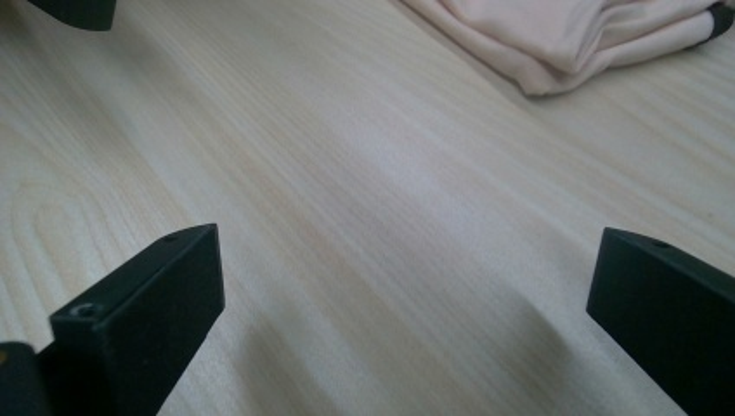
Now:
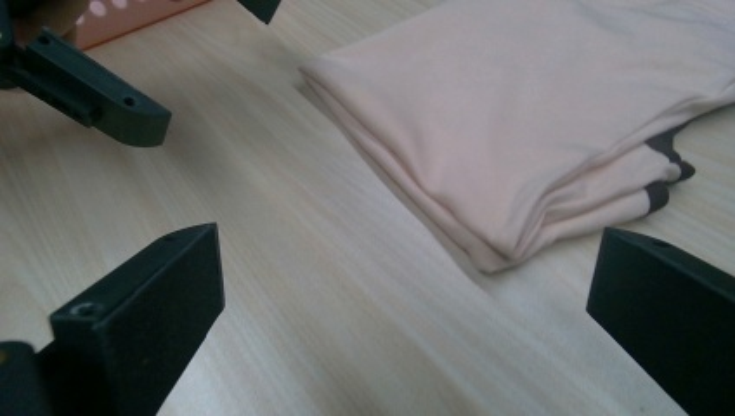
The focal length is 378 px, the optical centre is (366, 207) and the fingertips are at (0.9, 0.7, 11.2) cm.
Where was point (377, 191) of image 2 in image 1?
[406, 30]
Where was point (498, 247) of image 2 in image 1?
[555, 61]
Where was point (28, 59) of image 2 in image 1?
out of view
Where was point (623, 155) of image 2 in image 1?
out of view
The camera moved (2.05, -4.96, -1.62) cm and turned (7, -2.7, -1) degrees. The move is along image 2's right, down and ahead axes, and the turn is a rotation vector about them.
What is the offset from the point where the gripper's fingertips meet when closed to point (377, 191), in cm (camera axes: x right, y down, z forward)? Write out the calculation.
Match in image 1: (406, 30)
Lens distortion: small
Without the rotation = (406, 30) rotated by (-7, 2.7, 1) degrees = (424, 83)
Disparity in y = 83 - 191 = -108 px
Pixels from centre = 83 - 207 = -124 px
Depth = (focal length · move down - pixels from centre · move ahead) / disparity = (378 · (-4.96) - (-124) · (-1.62)) / (-108) = (-1874.88 - 200.88) / (-108) = -2075.76 / (-108) = 19.2 cm
Right of the camera = (x - centre x) · depth / focal length = (377 - 366) · 19.2 / 378 = 0.6 cm
Down from the camera = (y - centre y) · depth / focal length = (191 - 207) · 19.2 / 378 = -0.8 cm
Offset = (right, down, depth) - fingertips = (0.6, -0.8, 19.2) - (0.9, 0.7, 11.2) = (-0.3, -1.5, 8.0) cm
Would the fingertips close on that exact spot? no
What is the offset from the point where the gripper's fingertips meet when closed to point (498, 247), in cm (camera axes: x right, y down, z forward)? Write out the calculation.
Match in image 1: (555, 61)
Lens distortion: small
Without the rotation = (555, 61) rotated by (-7, 2.7, 1) degrees = (572, 112)
Disparity in y = 112 - 247 = -135 px
Pixels from centre = 112 - 207 = -95 px
Depth = (focal length · move down - pixels from centre · move ahead) / disparity = (378 · (-4.96) - (-95) · (-1.62)) / (-135) = (-1874.88 - 153.9) / (-135) = -2028.78 / (-135) = 15.0 cm
Right of the camera = (x - centre x) · depth / focal length = (498 - 366) · 15.0 / 378 = 5.2 cm
Down from the camera = (y - centre y) · depth / focal length = (247 - 207) · 15.0 / 378 = 1.6 cm
Offset = (right, down, depth) - fingertips = (5.2, 1.6, 15.0) - (0.9, 0.7, 11.2) = (4.3, 0.9, 3.8) cm
Would the fingertips close on that exact spot? no
